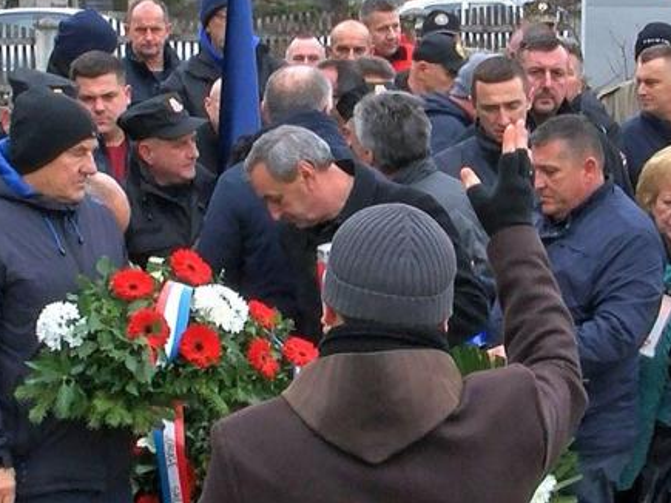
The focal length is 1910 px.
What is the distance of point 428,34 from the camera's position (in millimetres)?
9764

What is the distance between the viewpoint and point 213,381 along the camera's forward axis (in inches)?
216

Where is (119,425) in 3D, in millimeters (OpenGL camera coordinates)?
(-596, -479, -5262)

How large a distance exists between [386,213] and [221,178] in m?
3.34

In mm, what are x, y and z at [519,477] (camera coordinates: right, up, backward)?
(308, -379, -3196)

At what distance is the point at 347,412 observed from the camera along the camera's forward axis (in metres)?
3.07

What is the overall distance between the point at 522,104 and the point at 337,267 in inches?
163

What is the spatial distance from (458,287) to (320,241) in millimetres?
533

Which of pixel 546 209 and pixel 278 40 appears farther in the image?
pixel 278 40

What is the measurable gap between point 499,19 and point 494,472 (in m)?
27.1

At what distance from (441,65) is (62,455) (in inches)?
174

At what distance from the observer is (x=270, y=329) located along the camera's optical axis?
18.8ft

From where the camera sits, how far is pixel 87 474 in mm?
5396

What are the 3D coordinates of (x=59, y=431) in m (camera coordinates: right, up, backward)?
(-0.78, -0.51, -5.36)

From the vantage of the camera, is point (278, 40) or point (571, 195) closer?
point (571, 195)

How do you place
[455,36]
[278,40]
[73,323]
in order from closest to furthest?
[73,323], [455,36], [278,40]

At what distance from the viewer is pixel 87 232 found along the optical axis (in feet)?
18.3

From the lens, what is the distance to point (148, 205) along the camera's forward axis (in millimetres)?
6958

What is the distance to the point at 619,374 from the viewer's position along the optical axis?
6.12 meters

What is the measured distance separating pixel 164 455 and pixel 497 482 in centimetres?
264

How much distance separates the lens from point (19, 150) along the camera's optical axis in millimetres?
5382

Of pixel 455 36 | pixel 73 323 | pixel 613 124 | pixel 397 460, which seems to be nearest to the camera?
pixel 397 460

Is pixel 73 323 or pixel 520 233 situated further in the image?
pixel 73 323
